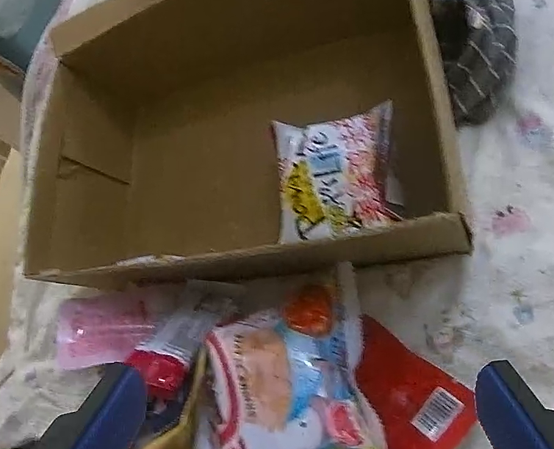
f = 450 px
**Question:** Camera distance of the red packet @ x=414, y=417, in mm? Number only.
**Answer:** 200

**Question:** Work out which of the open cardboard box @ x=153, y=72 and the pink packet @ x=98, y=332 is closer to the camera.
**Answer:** pink packet

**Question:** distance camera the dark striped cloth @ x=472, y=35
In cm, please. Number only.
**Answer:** 24

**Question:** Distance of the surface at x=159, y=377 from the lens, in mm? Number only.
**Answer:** 227

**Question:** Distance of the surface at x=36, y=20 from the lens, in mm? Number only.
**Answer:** 569

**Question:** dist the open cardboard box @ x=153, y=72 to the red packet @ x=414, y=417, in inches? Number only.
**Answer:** 13

